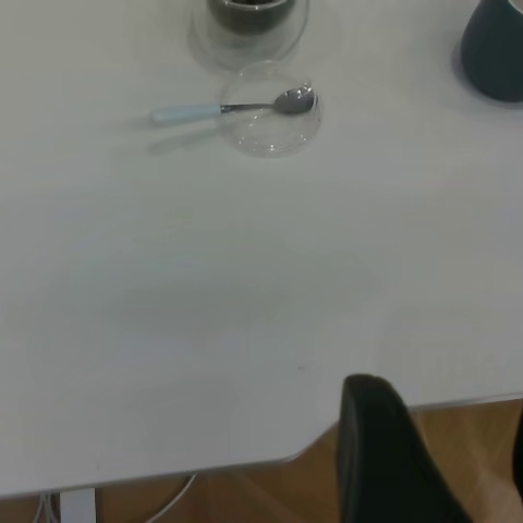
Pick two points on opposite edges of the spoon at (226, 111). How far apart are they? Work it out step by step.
Physical size ≈ 14.0 cm
Edges: (156, 123), (316, 97)
Size in pixels = √((316 - 156)² + (123 - 97)²) = 162 px
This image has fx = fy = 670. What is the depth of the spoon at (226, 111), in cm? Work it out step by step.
Depth = focal length · physical size / size in pixels = 670 · 14.0 / 162 = 57.9 cm
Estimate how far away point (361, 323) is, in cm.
50.2
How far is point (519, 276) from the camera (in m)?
0.515
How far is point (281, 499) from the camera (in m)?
1.195
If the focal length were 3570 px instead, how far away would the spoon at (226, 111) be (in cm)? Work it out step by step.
Depth = focal length · physical size / size in pixels = 3570 · 14.0 / 162 = 308.5 cm
